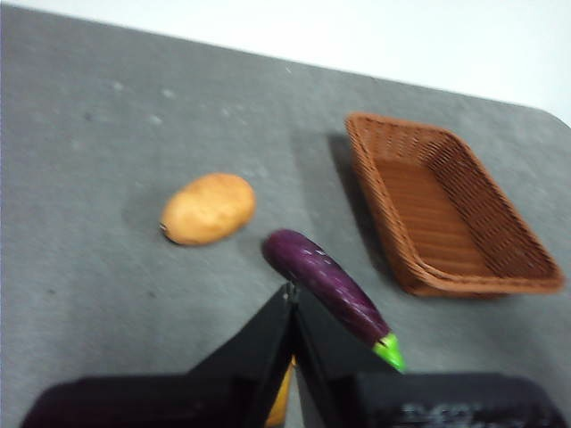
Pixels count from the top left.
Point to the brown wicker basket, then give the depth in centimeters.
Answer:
(445, 209), 56.2 cm
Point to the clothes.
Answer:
I don't see the clothes anywhere in the frame.
